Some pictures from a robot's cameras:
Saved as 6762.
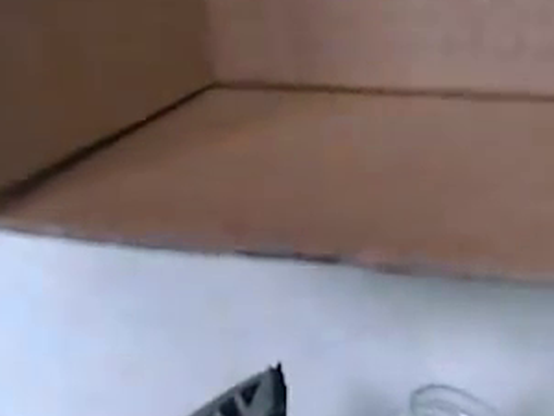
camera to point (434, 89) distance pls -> 12.0 cm
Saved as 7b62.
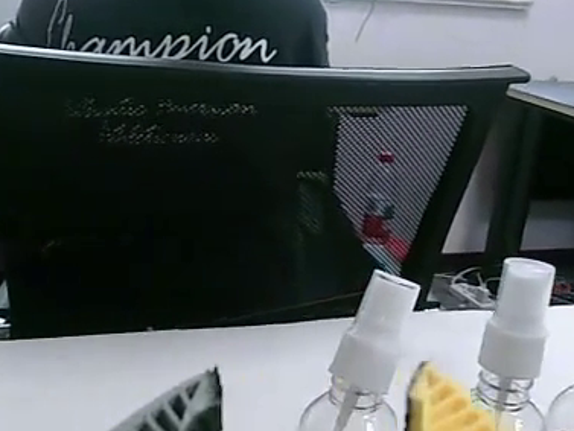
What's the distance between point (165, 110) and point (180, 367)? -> 22.8 cm
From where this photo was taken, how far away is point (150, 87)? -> 57.3 cm
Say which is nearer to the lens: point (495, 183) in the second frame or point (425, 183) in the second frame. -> point (425, 183) in the second frame
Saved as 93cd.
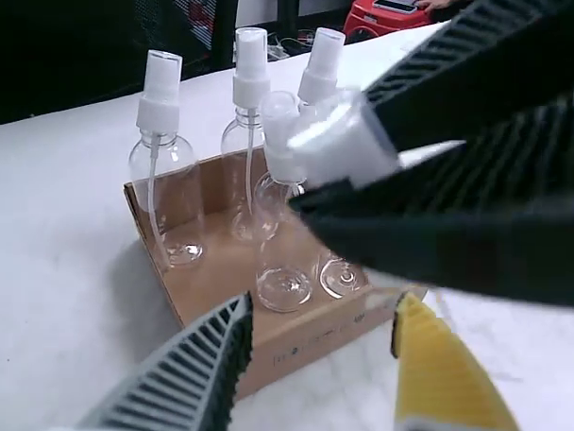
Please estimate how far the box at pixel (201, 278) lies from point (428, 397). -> 24.6 cm
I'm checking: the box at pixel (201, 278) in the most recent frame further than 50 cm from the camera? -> no
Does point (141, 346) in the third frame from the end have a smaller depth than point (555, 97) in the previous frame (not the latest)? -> yes
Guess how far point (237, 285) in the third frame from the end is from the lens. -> 14.1 cm
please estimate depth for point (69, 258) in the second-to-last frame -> 69.5 cm
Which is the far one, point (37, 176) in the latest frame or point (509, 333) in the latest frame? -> point (37, 176) in the latest frame
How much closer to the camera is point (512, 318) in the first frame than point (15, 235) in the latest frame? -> 22.0 cm
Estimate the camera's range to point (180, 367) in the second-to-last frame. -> 48.4 cm
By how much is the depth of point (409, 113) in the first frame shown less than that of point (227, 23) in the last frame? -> 60.7 cm
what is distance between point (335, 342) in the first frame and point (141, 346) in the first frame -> 3.5 cm
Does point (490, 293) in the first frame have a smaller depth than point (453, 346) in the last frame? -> no
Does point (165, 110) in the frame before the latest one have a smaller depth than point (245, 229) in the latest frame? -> no
